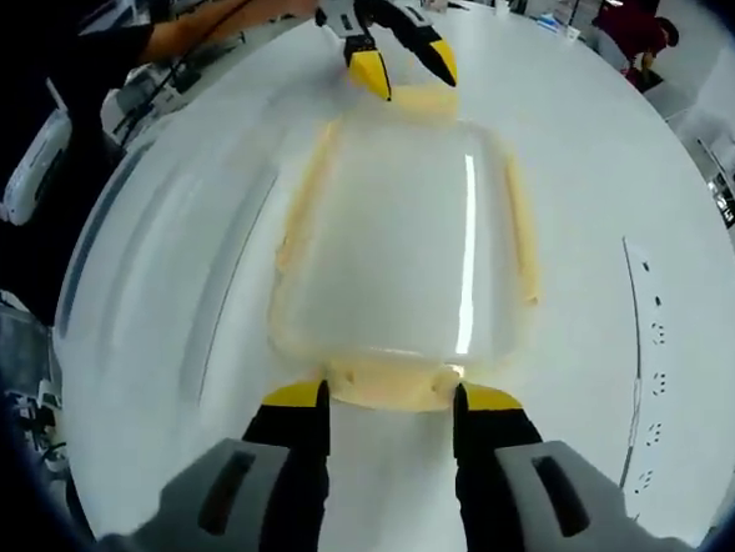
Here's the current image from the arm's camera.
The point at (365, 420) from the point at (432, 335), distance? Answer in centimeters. Somewhere around 5.7cm.
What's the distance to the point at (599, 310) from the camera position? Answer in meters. It's about 0.128m away.
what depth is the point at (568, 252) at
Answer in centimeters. Its depth is about 14.7cm.
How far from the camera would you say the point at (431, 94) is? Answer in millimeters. 229mm from the camera.
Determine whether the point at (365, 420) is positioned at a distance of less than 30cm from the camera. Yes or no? yes
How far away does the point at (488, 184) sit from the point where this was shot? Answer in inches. Its depth is about 6.8in.
